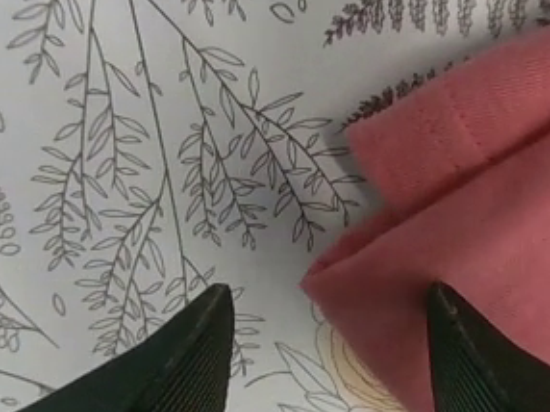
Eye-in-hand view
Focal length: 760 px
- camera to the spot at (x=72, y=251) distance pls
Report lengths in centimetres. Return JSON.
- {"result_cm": 17.9}
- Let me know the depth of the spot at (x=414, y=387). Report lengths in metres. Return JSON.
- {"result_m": 0.164}
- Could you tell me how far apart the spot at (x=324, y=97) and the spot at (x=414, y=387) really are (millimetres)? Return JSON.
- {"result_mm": 66}
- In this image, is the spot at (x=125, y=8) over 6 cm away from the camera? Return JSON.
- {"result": true}
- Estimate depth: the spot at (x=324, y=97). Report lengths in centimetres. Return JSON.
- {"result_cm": 15.6}
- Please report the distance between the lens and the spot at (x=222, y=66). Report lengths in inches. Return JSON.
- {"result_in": 6.2}
